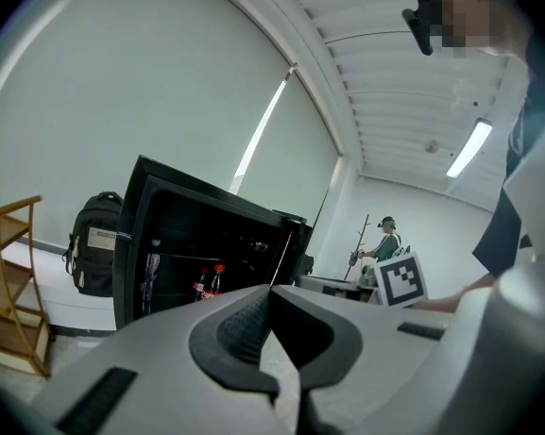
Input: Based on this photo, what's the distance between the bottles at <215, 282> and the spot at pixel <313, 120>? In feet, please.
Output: 6.6ft
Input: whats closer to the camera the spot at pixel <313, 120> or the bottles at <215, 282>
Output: The bottles at <215, 282>
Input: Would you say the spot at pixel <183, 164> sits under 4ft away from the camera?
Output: Yes
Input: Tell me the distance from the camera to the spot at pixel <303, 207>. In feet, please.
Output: 6.6ft
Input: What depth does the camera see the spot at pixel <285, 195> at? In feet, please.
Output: 5.3ft
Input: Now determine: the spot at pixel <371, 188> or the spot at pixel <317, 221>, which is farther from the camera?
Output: The spot at pixel <371, 188>
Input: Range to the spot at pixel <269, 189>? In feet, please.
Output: 4.6ft
